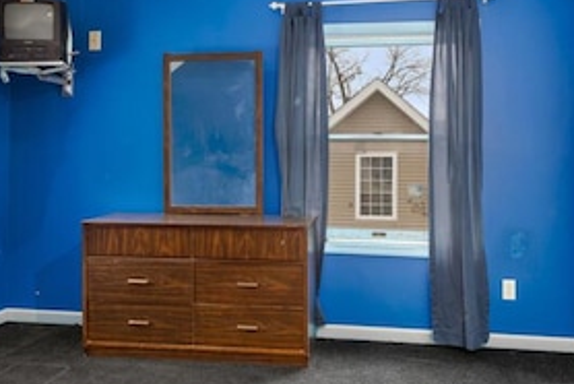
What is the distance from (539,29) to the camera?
3.65 m

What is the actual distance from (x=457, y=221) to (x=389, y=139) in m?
0.70

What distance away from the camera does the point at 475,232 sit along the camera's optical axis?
367 cm

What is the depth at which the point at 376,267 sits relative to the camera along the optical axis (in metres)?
3.91

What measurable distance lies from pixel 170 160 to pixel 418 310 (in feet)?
6.21

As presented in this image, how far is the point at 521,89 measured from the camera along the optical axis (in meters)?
3.69

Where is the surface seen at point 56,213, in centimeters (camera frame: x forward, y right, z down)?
(430, -163, 14)

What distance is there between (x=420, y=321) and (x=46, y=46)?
9.65ft

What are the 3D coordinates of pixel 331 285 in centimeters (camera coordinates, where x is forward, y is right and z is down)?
(398, 29, 60)

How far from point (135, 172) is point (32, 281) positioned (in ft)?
3.65

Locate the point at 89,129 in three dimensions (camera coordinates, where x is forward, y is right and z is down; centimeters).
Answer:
(422, -138, -45)

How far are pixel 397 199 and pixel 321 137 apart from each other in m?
0.66

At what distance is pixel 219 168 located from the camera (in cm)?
402

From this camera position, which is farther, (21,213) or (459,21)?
(21,213)

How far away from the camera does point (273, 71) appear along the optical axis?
397 cm

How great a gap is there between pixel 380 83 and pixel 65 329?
2.72 meters

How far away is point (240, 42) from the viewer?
157 inches

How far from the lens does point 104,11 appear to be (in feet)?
13.6

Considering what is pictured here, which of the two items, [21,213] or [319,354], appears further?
[21,213]

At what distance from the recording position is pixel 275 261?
3426 millimetres
